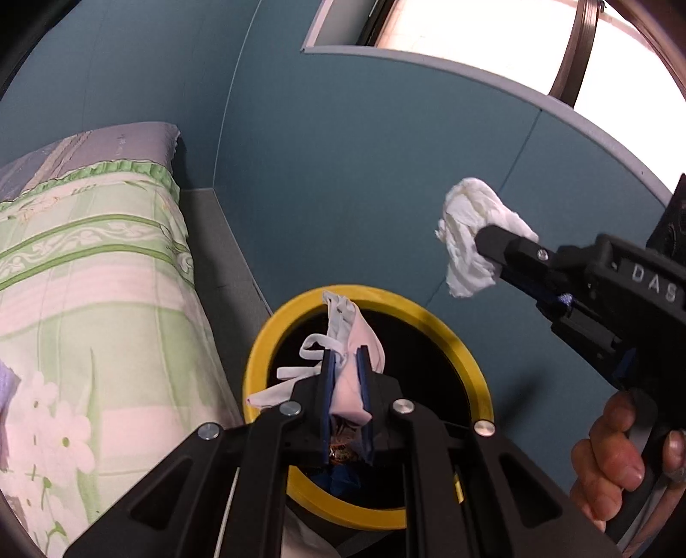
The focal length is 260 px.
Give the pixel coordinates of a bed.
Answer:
(85,279)

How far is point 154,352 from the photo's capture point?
0.20m

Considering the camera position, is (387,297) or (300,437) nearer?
(300,437)

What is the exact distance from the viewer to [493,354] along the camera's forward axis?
1.060 ft

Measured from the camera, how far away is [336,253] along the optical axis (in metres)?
0.57

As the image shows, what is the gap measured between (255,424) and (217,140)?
5.357 feet

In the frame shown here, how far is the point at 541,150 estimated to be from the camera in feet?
0.70

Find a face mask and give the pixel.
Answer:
(351, 343)

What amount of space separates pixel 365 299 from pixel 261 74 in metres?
1.02

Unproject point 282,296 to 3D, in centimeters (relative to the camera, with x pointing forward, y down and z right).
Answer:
(83.3, 1.5, -19.5)

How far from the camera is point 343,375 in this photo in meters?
0.10

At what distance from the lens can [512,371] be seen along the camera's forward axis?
0.30m

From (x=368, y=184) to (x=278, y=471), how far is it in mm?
474

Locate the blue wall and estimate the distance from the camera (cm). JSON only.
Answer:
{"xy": [343, 171], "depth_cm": 49.9}

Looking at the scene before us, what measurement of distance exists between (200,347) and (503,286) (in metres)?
0.38

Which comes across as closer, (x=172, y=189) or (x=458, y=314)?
(x=458, y=314)

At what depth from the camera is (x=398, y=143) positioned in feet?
1.25

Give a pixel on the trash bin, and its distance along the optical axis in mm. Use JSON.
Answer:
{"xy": [454, 339], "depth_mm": 316}

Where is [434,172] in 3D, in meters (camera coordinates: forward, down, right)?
(0.345, -0.176, 0.135)

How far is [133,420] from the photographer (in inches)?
5.70

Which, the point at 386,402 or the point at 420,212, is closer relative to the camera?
the point at 386,402
